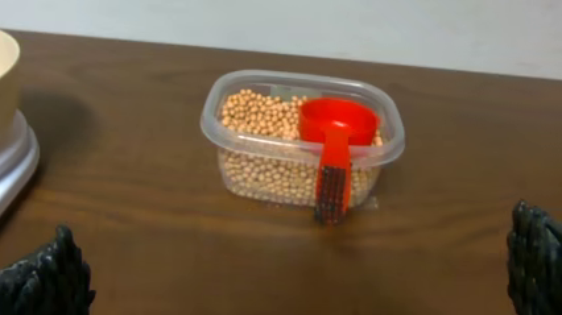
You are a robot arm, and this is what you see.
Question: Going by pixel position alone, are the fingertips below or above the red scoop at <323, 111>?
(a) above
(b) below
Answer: b

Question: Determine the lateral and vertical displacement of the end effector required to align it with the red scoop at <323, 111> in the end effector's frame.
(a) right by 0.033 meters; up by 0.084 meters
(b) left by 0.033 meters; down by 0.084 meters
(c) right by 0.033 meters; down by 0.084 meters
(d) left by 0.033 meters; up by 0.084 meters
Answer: c

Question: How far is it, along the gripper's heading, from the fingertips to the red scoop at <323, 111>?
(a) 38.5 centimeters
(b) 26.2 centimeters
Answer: b

